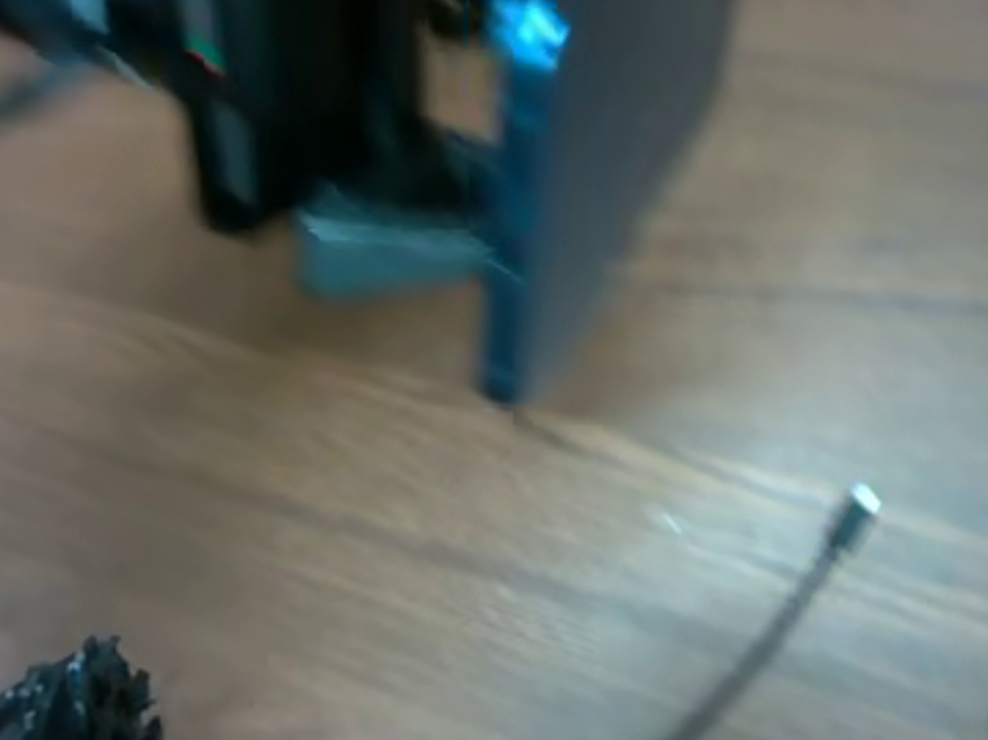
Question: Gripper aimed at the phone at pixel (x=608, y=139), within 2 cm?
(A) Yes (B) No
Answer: (B) No

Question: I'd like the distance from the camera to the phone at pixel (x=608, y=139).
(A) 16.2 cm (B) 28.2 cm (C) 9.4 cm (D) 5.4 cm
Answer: (A) 16.2 cm

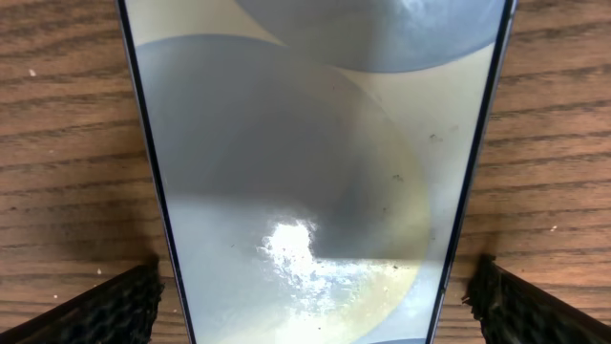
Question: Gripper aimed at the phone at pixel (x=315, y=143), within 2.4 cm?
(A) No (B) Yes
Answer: (A) No

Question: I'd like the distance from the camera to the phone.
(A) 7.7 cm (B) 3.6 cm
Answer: (A) 7.7 cm

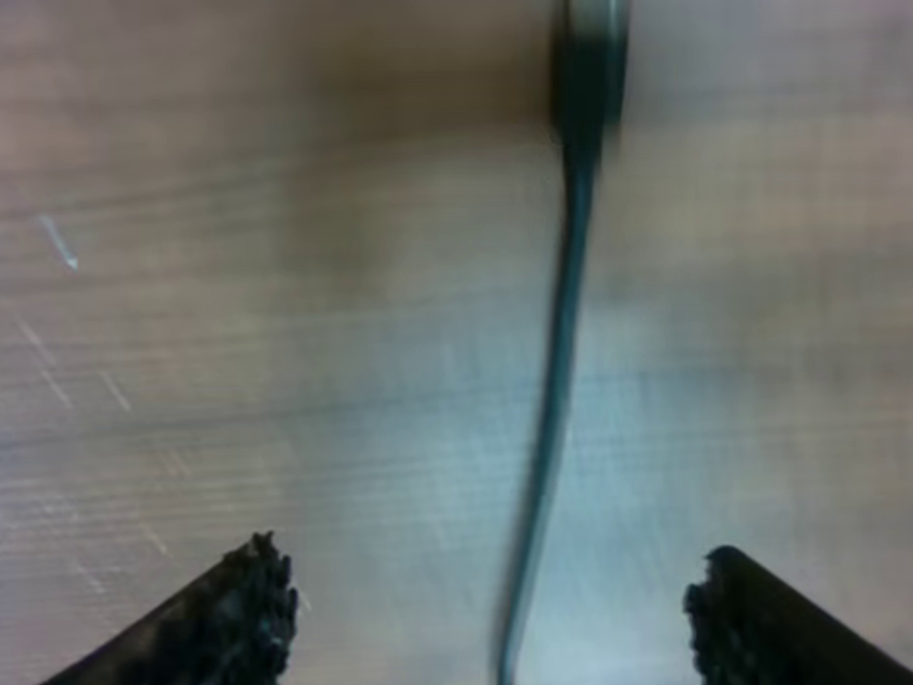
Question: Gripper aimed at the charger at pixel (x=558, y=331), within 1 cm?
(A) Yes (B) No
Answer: (B) No

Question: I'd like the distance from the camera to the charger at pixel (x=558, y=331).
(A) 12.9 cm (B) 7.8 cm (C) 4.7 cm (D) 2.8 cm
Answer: (A) 12.9 cm

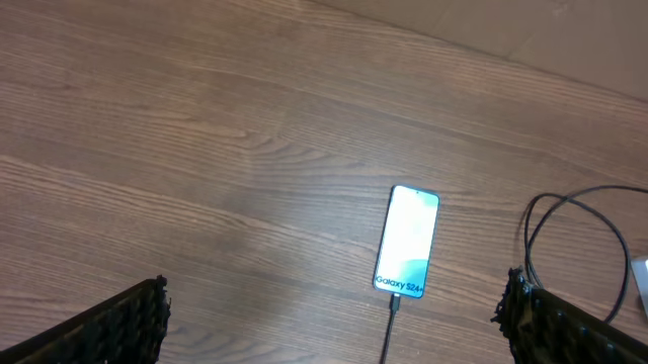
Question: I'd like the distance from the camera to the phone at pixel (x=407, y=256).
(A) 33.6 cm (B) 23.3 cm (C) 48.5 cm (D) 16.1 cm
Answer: (C) 48.5 cm

